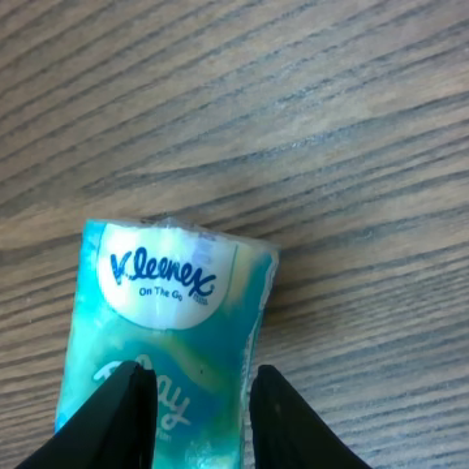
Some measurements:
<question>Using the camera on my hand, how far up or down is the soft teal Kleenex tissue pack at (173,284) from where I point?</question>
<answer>up 1.6 cm</answer>
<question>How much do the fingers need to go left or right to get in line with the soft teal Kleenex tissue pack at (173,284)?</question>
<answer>left 0.5 cm</answer>
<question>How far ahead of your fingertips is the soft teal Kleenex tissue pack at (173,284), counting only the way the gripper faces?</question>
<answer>approximately 1.6 cm</answer>
